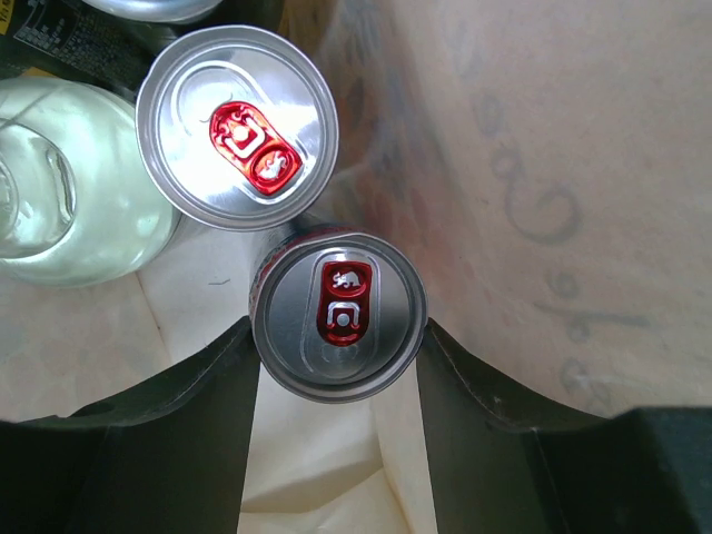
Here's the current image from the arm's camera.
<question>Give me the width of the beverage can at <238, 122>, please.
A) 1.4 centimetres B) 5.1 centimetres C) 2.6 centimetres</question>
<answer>B</answer>
